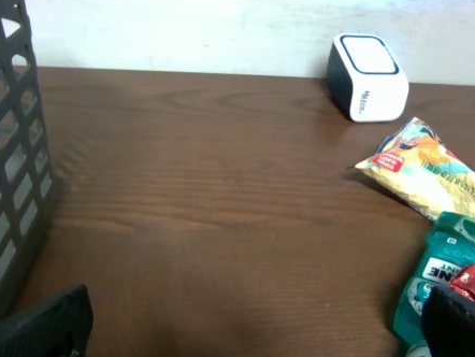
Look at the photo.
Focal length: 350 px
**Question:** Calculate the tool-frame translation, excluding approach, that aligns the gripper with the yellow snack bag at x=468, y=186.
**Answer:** Right 197 millimetres and down 73 millimetres.

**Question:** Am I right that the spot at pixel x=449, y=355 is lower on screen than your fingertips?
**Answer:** Yes.

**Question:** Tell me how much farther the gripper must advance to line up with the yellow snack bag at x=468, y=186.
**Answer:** 215 millimetres.

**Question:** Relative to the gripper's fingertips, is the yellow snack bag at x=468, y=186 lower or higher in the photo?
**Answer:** Higher.

